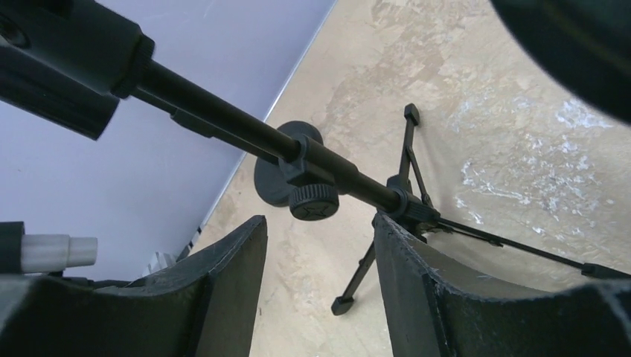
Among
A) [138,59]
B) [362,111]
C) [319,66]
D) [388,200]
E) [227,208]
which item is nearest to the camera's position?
[138,59]

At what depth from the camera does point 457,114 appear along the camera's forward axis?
27.3 centimetres

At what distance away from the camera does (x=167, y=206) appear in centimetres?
52.6

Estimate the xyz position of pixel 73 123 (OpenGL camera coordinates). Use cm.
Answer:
(-16.8, 4.0, -21.6)

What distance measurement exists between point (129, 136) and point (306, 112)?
0.256 metres

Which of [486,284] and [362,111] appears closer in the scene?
[486,284]

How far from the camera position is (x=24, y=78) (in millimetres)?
195

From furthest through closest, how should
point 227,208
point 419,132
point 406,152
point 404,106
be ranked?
point 227,208
point 404,106
point 419,132
point 406,152

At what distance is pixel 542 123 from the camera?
0.227 m

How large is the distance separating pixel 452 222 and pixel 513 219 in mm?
39

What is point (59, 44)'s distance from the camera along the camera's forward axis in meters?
0.081

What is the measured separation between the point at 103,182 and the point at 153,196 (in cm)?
7.1

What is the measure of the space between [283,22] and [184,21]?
0.145 metres

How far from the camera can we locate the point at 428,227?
0.227m

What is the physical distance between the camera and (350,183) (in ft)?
0.549

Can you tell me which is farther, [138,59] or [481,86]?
[481,86]

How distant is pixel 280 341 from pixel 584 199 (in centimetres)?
28.2

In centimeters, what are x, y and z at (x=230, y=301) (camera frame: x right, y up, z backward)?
(-2.6, -3.3, -9.1)

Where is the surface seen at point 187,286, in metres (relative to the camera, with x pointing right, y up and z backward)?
(-0.028, -0.022, -0.067)

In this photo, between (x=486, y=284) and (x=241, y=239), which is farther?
(x=241, y=239)

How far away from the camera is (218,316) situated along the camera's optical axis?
0.263 feet

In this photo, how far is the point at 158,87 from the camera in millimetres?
101

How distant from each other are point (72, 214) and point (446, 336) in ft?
1.798
